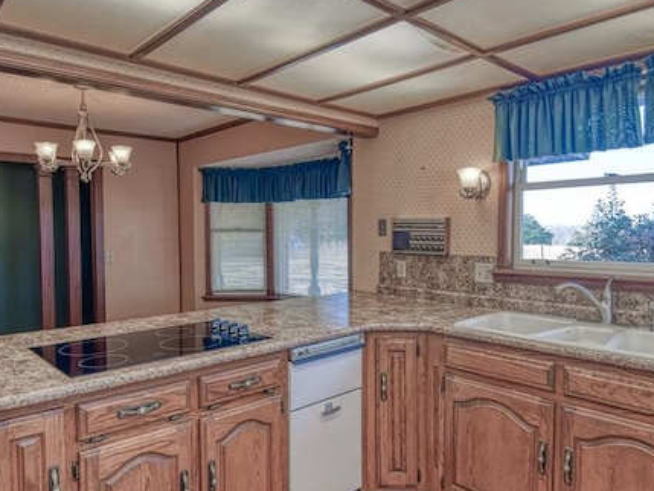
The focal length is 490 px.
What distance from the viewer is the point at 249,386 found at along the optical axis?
2.08 meters

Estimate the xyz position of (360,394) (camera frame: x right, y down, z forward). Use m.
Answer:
(0.18, 0.77, 2.57)

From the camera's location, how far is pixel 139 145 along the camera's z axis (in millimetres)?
5373

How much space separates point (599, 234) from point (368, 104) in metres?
1.63

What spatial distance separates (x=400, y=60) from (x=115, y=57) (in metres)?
1.38

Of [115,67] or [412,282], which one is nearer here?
[115,67]

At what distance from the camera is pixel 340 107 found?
132 inches

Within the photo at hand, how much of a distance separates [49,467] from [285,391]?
37.3 inches

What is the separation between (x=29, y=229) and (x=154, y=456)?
4907 mm

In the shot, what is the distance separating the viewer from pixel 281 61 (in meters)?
2.45

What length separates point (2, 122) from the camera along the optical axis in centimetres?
451

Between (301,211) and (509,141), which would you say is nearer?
(509,141)

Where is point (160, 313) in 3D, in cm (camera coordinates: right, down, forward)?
(-188, 76, 558)

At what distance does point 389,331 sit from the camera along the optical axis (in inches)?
102

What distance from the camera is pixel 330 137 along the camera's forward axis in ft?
12.7

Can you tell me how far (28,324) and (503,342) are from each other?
18.1ft

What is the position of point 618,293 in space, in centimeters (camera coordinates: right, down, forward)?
(149, 24, 248)

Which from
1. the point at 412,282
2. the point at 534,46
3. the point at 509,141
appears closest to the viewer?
the point at 534,46

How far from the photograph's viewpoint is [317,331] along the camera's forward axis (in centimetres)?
238

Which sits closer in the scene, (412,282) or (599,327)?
(599,327)

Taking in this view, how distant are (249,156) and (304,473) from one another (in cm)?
308

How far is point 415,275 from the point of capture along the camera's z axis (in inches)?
134

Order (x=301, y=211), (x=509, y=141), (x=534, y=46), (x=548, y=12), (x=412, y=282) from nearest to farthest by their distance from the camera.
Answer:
(x=548, y=12) → (x=534, y=46) → (x=509, y=141) → (x=412, y=282) → (x=301, y=211)
